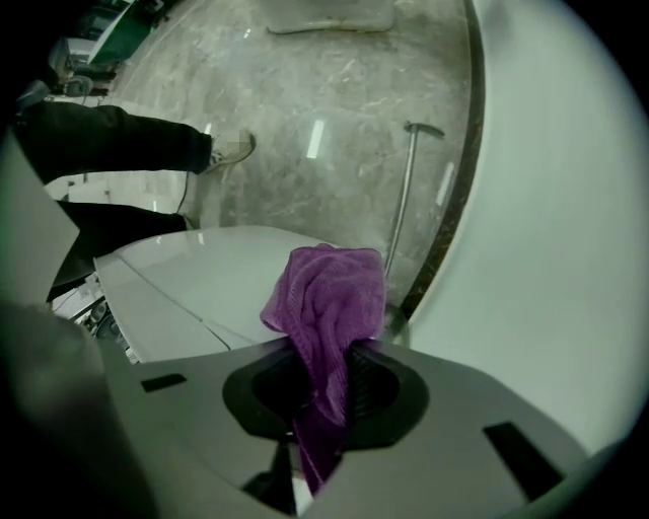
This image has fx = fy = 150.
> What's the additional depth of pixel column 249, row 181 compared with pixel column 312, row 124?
4.2 in
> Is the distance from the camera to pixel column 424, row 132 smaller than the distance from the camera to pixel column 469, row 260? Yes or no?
no
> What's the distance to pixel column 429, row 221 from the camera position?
17.5 in
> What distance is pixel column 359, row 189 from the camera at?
17.8 in
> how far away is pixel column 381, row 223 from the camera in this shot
18.8 in
